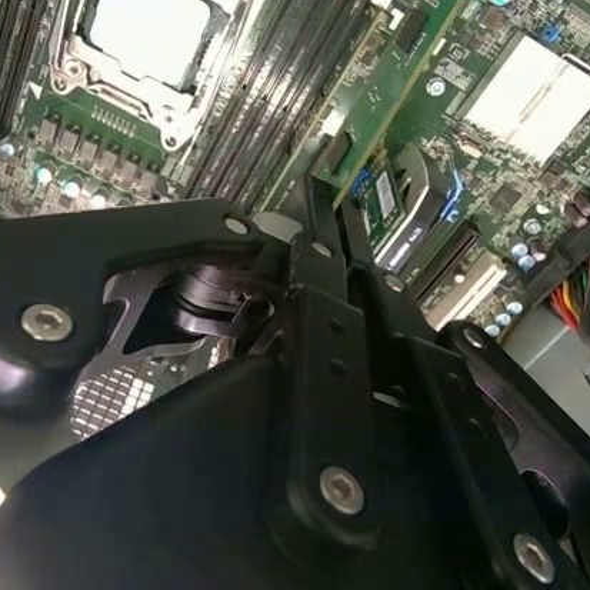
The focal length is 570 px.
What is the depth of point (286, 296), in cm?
11.1
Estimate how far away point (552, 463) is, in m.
0.099
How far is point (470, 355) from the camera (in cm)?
11.6
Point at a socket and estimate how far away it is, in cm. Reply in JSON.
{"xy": [150, 20], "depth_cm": 23.5}
